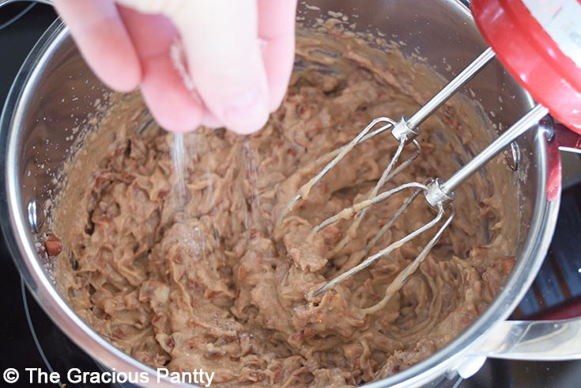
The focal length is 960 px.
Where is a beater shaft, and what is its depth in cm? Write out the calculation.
Pixel: (484, 155)
Edges: (428, 201), (545, 108)
Apparent size = sqrt((545 - 428)^2 + (201 - 108)^2) = 149 px
Real size: about 6.2 cm
Distance from the camera = focal length * real size / apparent size = 960 * 6.2 / 149 = 39.9 cm
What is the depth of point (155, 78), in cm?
31.6
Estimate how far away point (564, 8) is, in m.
0.34
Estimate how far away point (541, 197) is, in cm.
40.3
